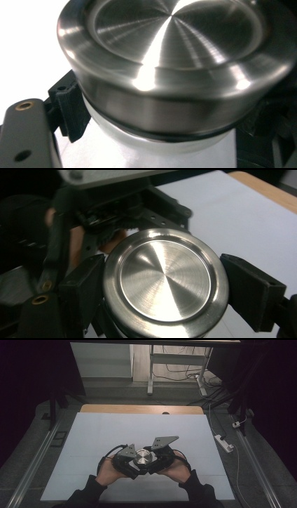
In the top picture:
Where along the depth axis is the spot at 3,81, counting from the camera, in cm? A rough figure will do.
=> Roughly 22 centimeters
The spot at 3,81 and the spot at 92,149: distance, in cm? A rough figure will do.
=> Roughly 18 centimeters
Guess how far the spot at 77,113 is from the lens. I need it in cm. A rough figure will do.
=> Roughly 8 centimeters
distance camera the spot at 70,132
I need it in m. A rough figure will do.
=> Roughly 0.08 meters
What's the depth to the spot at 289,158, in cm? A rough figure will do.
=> Roughly 6 centimeters
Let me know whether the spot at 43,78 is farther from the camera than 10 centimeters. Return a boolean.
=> True
